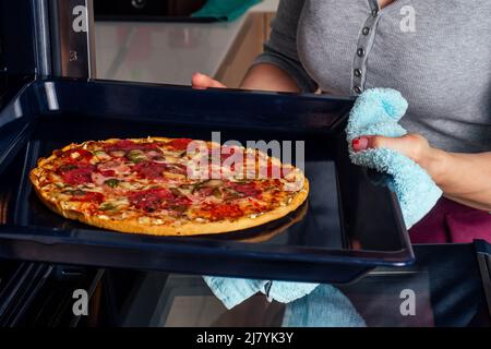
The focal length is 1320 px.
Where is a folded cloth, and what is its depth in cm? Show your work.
Pixel: (388, 160)
Edge pixels: (362, 93), (422, 216)
Size in pixels = √((422 - 362)² + (216 - 93)²) = 137 px
Actual size ≈ 14.5 cm
Distance = focal length · actual size / size in pixels = 1320 · 14.5 / 137 = 139.7 cm
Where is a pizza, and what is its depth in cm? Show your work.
Pixel: (167, 185)
Edge pixels: (32, 181), (307, 190)
Size in pixels = √((307 - 32)² + (190 - 181)²) = 275 px
Actual size ≈ 30.0 cm
Distance = focal length · actual size / size in pixels = 1320 · 30.0 / 275 = 144.0 cm
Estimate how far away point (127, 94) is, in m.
1.570
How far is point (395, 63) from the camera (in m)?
1.717
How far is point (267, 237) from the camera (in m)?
1.335
